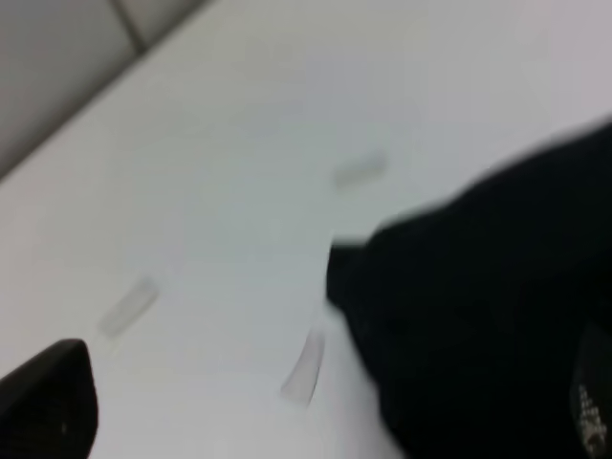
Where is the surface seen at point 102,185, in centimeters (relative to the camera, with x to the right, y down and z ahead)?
(-12.5, -2.5, 36.0)

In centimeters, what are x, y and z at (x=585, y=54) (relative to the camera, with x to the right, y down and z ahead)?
(16.3, -10.0, 34.3)

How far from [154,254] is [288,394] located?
112 mm

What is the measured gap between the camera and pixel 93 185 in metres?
0.362

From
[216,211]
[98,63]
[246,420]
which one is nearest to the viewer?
[246,420]

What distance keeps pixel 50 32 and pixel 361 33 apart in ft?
0.726

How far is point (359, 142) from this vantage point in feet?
1.105

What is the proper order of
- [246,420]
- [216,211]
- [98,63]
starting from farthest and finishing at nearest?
[98,63]
[216,211]
[246,420]

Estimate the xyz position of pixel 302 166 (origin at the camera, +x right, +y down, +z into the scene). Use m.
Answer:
(-0.002, -0.034, 0.336)

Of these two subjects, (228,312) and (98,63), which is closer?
(228,312)

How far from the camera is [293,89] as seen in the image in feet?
1.202

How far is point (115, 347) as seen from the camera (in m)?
0.297

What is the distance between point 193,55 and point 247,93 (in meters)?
0.067

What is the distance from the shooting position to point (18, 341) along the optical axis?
307 mm

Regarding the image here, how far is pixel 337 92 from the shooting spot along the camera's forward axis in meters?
0.357

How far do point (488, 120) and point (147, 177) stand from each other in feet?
0.665

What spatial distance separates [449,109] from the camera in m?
0.338

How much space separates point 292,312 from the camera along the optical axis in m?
0.290

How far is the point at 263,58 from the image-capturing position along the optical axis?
0.391m

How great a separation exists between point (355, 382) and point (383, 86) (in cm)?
18.1

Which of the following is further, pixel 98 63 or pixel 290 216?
pixel 98 63

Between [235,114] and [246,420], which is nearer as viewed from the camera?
[246,420]
